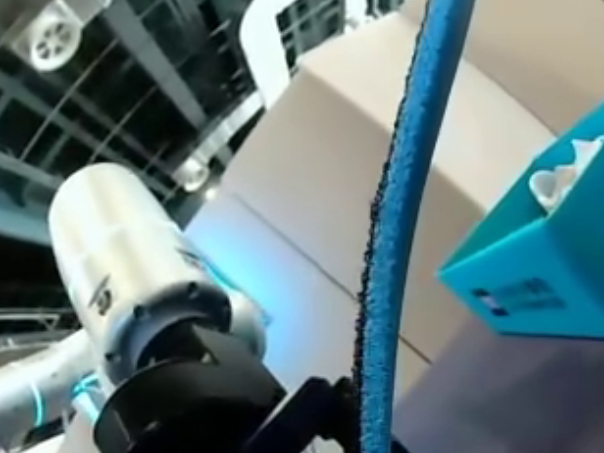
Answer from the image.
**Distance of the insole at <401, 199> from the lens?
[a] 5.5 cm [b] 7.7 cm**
b

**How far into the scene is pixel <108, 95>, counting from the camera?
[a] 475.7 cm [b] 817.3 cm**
a

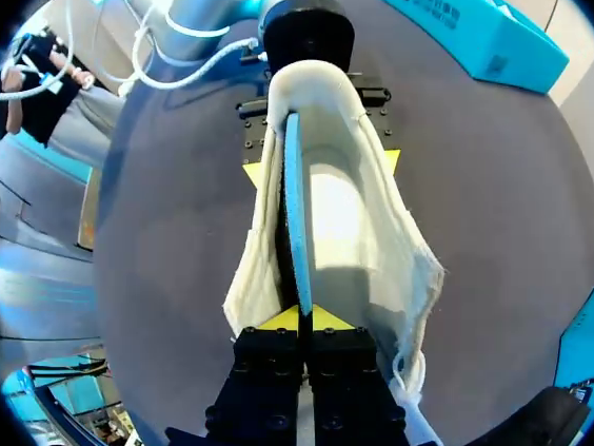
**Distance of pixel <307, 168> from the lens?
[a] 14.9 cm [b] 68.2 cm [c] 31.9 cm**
a

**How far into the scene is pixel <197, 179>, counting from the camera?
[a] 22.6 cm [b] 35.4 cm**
a

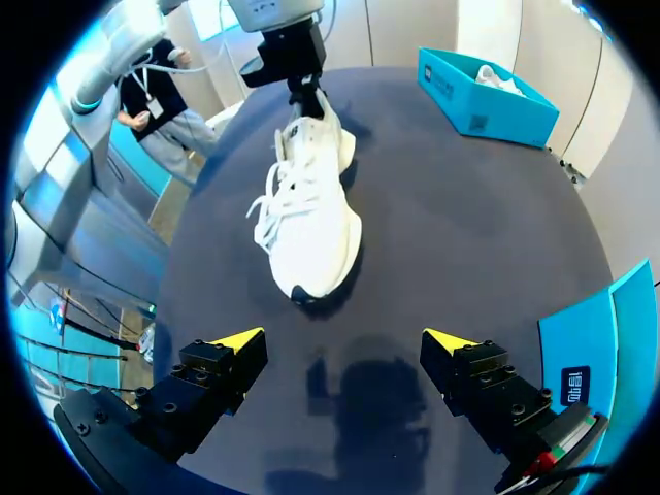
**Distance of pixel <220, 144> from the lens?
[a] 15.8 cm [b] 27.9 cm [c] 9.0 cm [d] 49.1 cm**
d

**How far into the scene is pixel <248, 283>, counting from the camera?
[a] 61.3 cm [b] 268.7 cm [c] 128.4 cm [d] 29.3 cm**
d

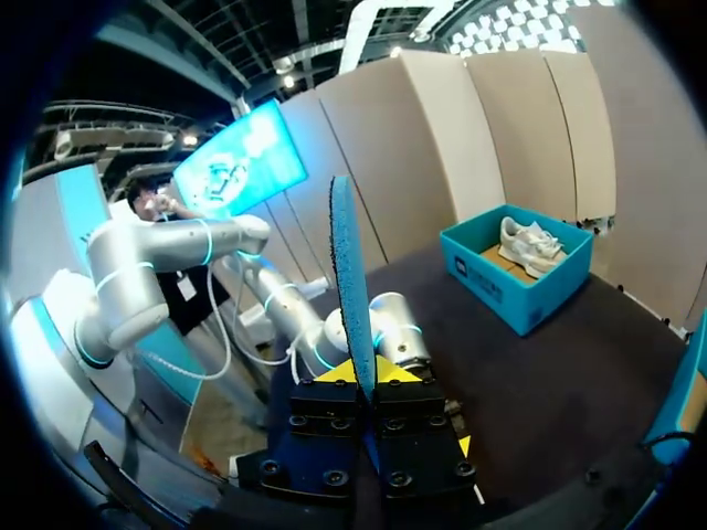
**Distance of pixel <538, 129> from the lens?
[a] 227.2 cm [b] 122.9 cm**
b

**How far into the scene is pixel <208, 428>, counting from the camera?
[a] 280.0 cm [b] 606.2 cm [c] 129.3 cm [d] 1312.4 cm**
c

